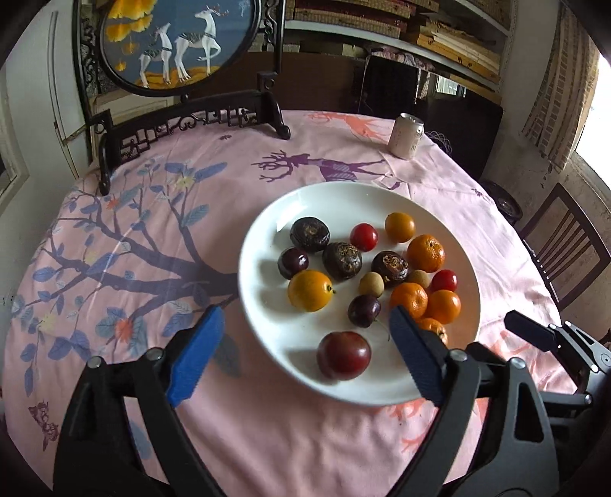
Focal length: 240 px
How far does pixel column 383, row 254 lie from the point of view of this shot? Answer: ~230mm
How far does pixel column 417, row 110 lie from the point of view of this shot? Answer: ~969mm
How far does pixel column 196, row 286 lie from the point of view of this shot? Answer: ~212mm
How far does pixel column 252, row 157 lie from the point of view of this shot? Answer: ~373mm
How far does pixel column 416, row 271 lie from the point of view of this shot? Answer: ~221mm
